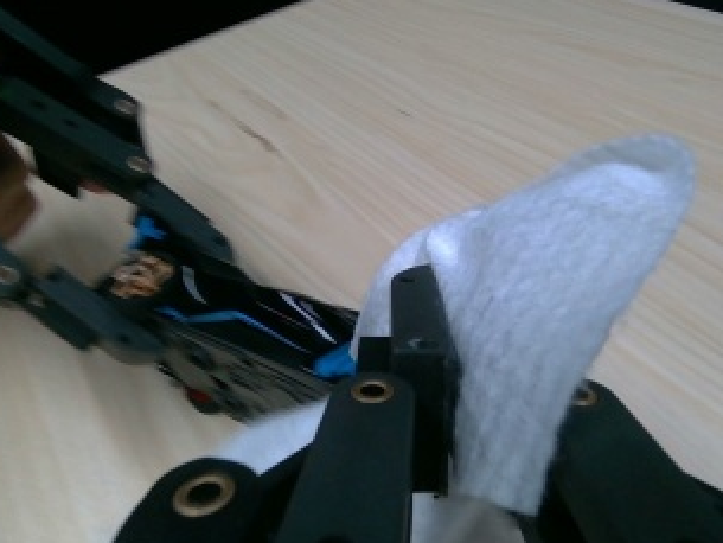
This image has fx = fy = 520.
what depth is the white wet wipe at x=553, y=307 at
(in cm) Round it. -> 7cm.
From the camera, how far is point x=157, y=333? (in cm) Round it. -> About 16cm from the camera.
What's the depth to point x=645, y=10? (in cm) Round it. -> Point x=645, y=10 sits about 39cm away.
